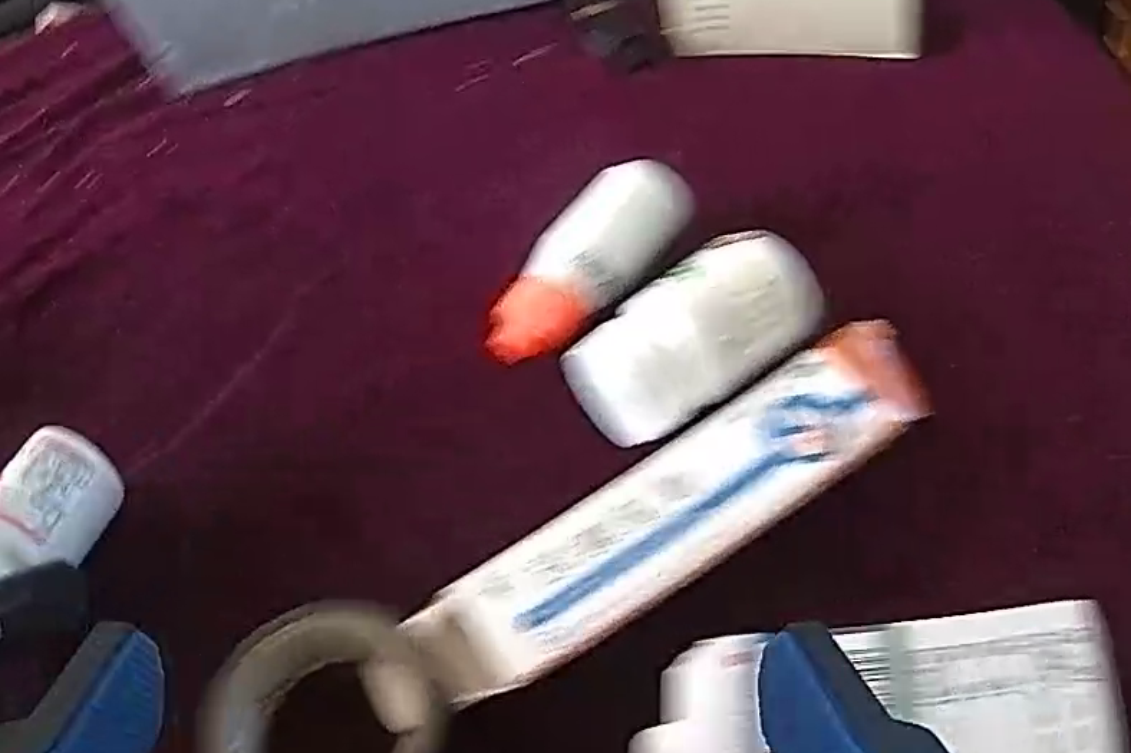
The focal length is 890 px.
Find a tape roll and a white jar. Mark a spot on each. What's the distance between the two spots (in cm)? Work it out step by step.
Tape roll: pixel (320, 637), depth: about 19.5 cm
White jar: pixel (742, 300), depth: about 21.2 cm
Gap across the image: about 12.9 cm
Depth gap = 21.2 - 19.5 = 1.7 cm
Straight-line distance = sqrt(gap across the image^2 + depth gap^2) = sqrt(12.9^2 + 1.7^2) = 13.0 cm
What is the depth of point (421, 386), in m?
0.264
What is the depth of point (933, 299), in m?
0.230
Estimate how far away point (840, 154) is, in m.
0.282
